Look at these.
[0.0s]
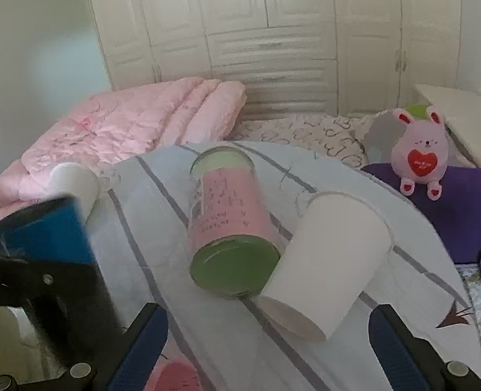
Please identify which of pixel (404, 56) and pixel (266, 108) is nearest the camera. Pixel (404, 56)
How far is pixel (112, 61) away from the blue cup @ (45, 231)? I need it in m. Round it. 2.2 meters
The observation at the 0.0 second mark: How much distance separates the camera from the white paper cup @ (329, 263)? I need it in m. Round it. 0.2 meters
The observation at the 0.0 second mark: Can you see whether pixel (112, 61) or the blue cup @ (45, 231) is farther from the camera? Pixel (112, 61)
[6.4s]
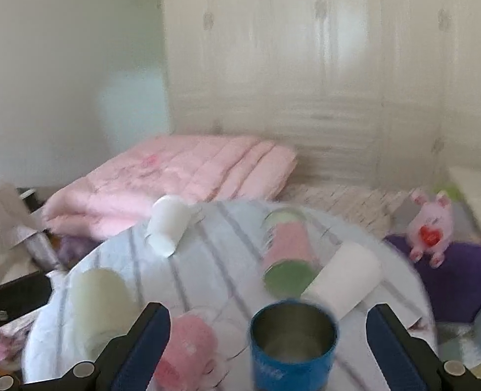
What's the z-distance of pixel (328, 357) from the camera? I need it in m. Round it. 0.2 meters
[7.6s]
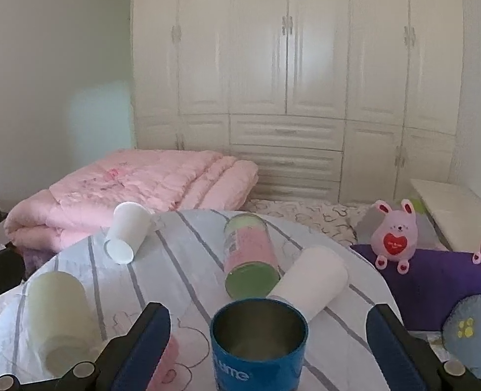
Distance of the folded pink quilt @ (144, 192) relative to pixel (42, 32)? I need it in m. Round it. 2.1 meters
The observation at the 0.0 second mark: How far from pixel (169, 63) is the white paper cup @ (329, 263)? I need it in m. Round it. 2.0 meters
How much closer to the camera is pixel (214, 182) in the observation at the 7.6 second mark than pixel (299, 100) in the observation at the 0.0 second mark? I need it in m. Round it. 0.4 meters
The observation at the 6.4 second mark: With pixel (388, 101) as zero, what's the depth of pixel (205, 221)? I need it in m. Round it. -1.2 meters
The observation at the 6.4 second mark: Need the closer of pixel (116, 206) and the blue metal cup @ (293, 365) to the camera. The blue metal cup @ (293, 365)
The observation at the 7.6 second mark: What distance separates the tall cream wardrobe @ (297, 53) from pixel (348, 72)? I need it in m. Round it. 0.4 meters
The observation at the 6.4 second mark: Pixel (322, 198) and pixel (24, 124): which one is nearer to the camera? Pixel (322, 198)
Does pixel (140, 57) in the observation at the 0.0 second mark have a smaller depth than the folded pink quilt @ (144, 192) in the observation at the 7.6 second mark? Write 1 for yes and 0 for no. 0
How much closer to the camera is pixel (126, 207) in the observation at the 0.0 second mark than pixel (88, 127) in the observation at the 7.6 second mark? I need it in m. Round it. 2.4 meters
